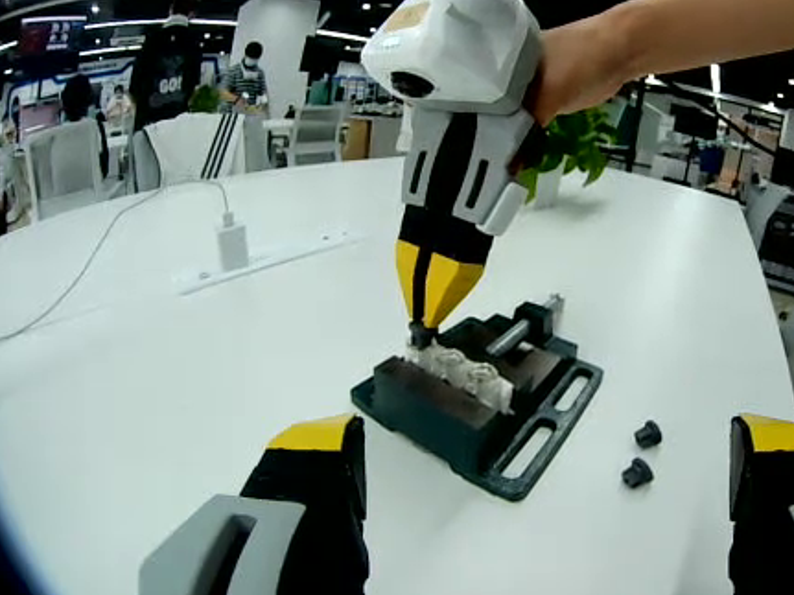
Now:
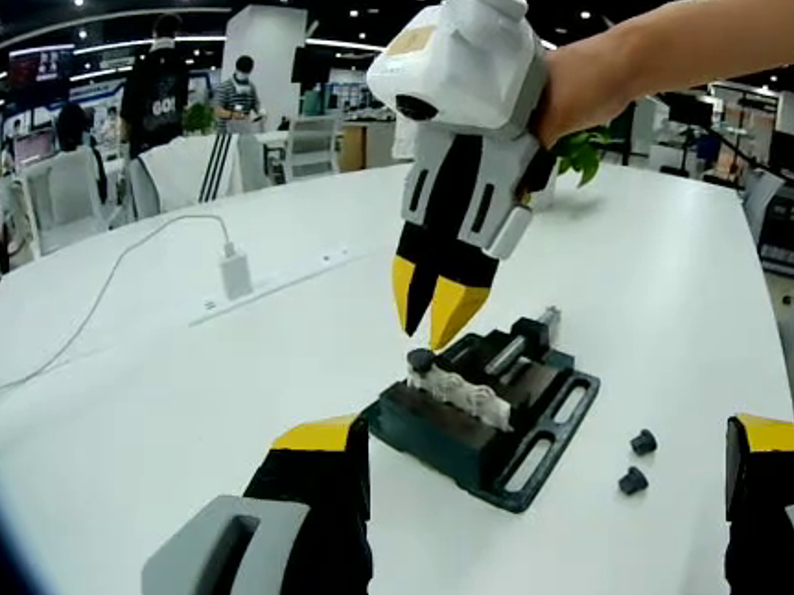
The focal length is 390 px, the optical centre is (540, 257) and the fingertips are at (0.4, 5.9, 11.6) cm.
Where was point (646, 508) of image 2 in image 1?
[650, 501]
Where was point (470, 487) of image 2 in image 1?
[466, 471]
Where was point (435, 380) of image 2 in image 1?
[434, 355]
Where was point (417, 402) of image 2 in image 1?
[413, 378]
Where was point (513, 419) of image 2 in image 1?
[514, 401]
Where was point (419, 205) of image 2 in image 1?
[419, 187]
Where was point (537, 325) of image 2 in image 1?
[541, 309]
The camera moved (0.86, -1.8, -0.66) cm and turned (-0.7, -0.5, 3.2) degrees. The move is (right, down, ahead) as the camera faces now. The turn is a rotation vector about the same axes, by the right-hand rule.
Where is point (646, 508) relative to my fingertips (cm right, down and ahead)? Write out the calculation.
Same point in image 1: (650, 501)
Lens distortion: noticeable, but triangulation still works here
With the camera's turn undone = (650, 501) rotated by (0.7, 0.5, -3.2) degrees = (666, 488)
Parallax in x = 666 − 646 = 20 px
Pixels from centre = 666 − 540 = 126 px
Depth = (focal length × move right − pixels from centre × move ahead) ÷ parallax = (390 × 0.86 − 126 × (-0.66)) ÷ 20 = (335.4 − (-83.16)) ÷ 20 = 418.56 ÷ 20 = 20.9 cm
Right of the camera ≈ 6.9 cm
Down from the camera ≈ 16.4 cm
Offset = (right, down, depth) − fingertips = (6.9, 16.4, 20.9) − (0.4, 5.9, 11.6) = (6.5, 10.5, 9.3) cm
Would the fingertips close on that exact spot? no
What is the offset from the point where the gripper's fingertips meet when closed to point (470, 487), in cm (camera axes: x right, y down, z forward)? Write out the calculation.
Same point in image 1: (466, 471)
Lens distortion: too large to triangulate
Depth ≈ 20.8 cm
Right of the camera ≈ -4.3 cm
Down from the camera ≈ 14.2 cm
Offset = (right, down, depth) − fingertips = (-4.3, 14.2, 20.8) − (0.4, 5.9, 11.6) = (-4.7, 8.3, 9.2) cm
Would the fingertips close on that exact spot? no
